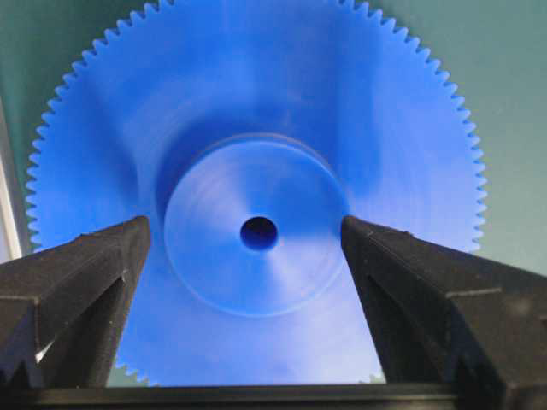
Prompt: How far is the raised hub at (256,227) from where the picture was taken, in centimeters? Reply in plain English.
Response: The depth of the raised hub at (256,227) is 18.5 centimetres.

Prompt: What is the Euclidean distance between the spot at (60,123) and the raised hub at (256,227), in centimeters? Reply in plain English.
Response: As the crow flies, the spot at (60,123) to the raised hub at (256,227) is 7.3 centimetres.

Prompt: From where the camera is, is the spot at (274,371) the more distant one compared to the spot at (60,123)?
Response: yep

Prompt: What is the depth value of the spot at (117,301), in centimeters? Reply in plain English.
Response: The distance from the camera to the spot at (117,301) is 14.0 centimetres.

